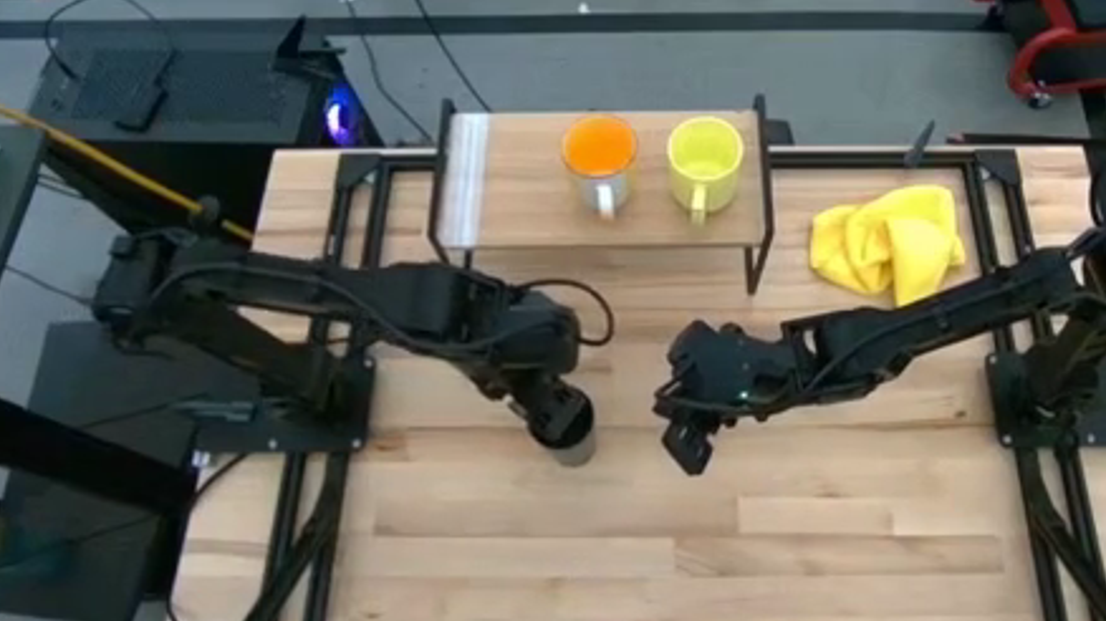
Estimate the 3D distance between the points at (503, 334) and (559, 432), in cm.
13.9
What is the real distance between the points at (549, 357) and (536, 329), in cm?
3.1
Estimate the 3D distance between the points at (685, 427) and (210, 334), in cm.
46.1
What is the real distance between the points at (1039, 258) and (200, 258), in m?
0.69
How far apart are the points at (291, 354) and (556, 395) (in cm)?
31.2
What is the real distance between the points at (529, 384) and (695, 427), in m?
0.18
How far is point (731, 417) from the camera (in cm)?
83.7
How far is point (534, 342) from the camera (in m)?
0.72
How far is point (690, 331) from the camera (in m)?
0.81
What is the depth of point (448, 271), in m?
0.69
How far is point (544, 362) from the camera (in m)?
0.73
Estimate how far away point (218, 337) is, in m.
0.77
